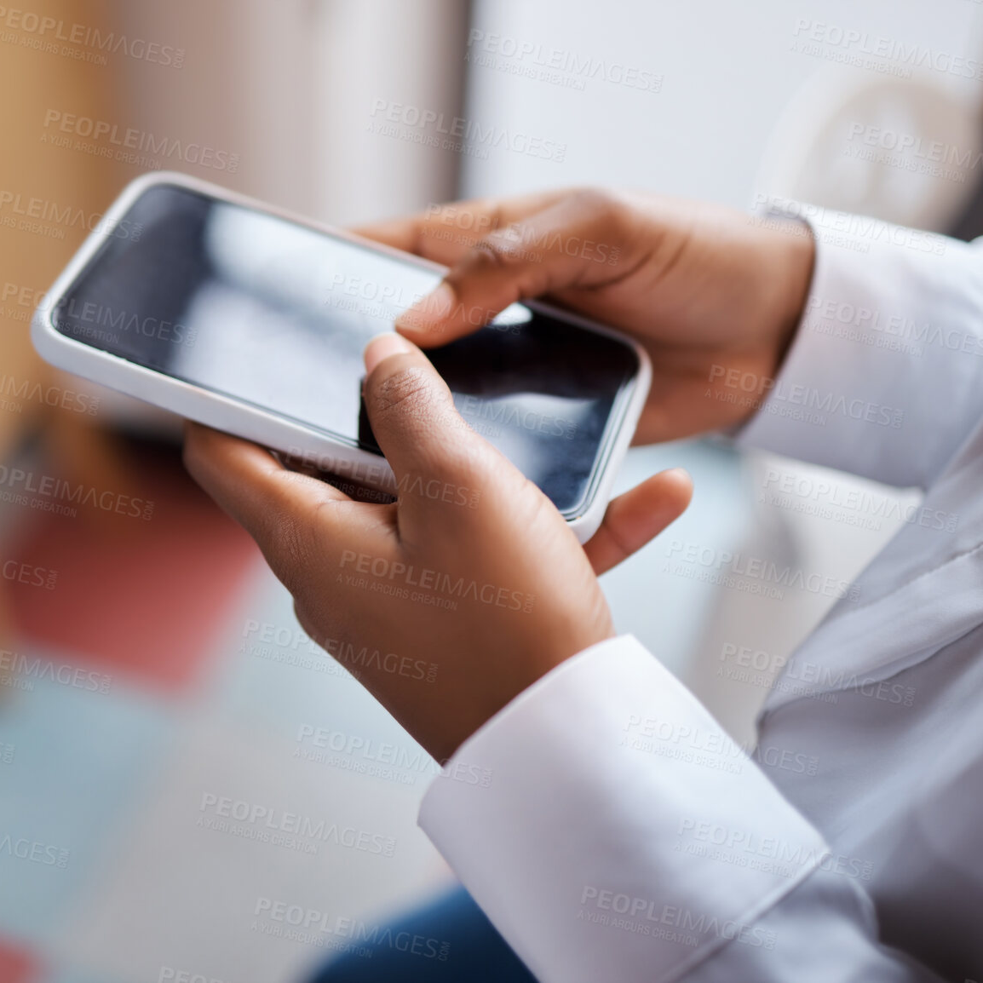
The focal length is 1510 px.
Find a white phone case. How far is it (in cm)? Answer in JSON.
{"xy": [283, 428], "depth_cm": 34.6}
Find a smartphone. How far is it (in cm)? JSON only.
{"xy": [310, 330], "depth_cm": 36.6}
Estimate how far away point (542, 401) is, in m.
0.365
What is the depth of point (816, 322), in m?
0.375
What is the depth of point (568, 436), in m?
0.359
